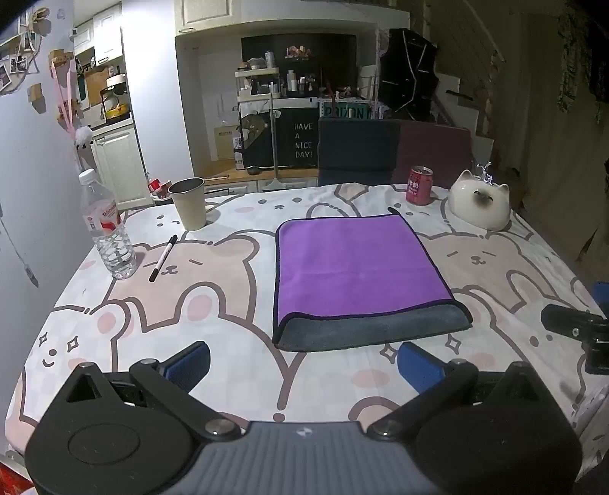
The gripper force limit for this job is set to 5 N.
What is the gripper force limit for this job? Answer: The gripper force limit is 5 N.
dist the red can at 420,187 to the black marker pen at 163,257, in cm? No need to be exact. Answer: 62 centimeters
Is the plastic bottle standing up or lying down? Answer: Standing upright
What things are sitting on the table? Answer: Bottle, cup, pen, can, cloth, animal-shaped container
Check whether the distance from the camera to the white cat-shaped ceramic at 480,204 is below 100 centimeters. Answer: yes
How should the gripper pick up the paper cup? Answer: Grip it gently around the sides so the thin wall doesn't get crushed.
